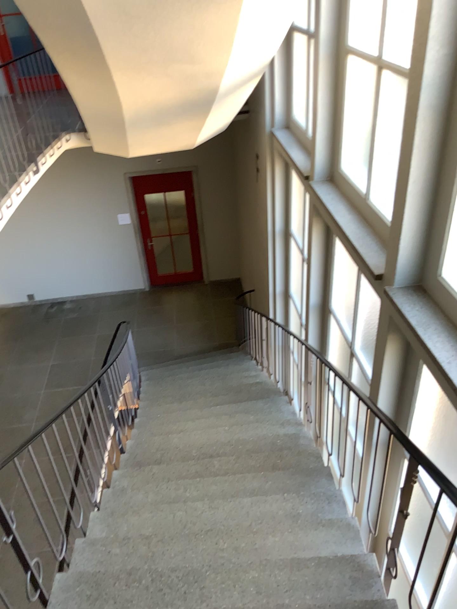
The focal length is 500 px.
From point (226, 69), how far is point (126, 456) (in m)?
3.05

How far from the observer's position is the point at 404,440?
2061 mm

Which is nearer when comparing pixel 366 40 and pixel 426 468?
pixel 426 468

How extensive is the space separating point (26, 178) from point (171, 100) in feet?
5.24

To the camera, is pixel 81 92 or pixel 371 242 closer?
pixel 371 242

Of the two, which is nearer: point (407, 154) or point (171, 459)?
point (407, 154)

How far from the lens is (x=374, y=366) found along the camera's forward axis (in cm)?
311

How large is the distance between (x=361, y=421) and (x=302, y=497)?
2.01ft

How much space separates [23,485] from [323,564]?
152cm

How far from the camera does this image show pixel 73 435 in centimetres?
310

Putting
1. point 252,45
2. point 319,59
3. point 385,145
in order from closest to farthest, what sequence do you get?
1. point 385,145
2. point 252,45
3. point 319,59

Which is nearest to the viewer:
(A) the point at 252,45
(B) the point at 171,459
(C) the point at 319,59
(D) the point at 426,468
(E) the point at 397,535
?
(D) the point at 426,468

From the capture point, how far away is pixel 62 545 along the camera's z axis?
2.60m

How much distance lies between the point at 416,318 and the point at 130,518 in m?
2.08

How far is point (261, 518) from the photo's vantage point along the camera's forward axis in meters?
2.96

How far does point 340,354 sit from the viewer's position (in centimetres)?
432

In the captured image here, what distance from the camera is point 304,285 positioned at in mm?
4836

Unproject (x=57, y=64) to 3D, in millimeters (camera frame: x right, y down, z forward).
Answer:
(-1138, -1562, 3365)

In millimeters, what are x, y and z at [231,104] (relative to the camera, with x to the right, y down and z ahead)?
(32, -1772, 4617)

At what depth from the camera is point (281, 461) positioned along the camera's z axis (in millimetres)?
3734

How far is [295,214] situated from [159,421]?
7.89ft

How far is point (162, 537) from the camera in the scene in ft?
9.42

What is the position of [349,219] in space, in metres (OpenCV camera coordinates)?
(0.85, -0.55, 3.49)
